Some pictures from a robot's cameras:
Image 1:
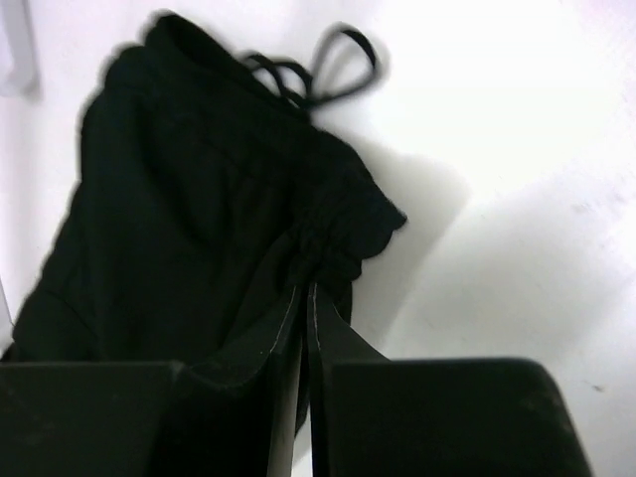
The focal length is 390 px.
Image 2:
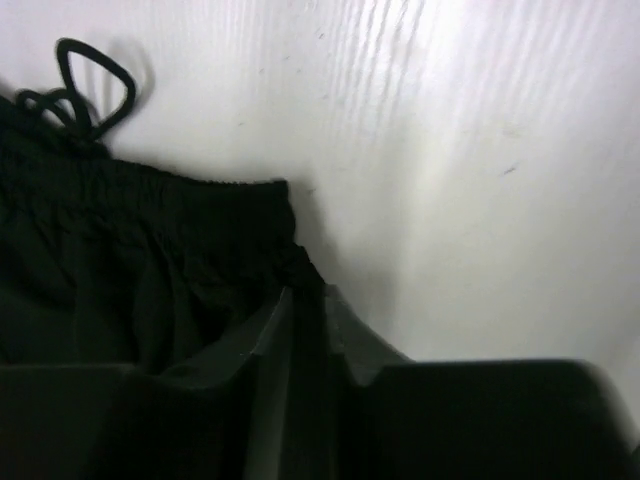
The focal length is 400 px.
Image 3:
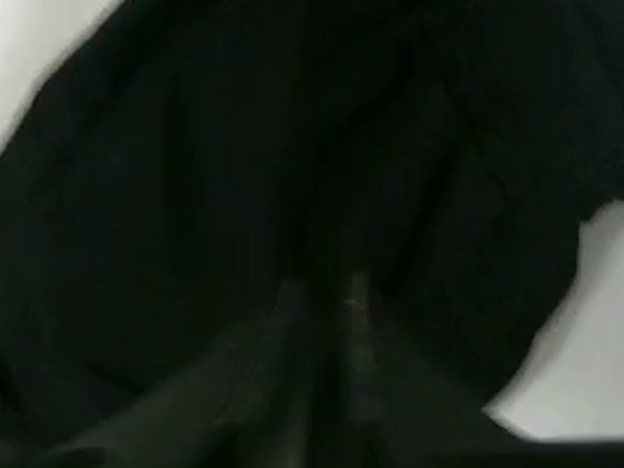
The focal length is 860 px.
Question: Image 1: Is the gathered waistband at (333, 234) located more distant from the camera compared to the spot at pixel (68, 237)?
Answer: No.

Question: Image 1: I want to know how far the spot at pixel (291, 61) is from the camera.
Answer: 234 mm.

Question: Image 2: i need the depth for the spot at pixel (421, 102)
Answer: 139 mm.

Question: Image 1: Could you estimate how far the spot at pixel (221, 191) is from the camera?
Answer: 257 mm.

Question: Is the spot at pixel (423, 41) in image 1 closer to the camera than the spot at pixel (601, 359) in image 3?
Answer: Yes.

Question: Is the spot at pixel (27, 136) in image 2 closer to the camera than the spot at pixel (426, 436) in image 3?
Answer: No.

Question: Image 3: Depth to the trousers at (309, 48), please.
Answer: 242 mm.

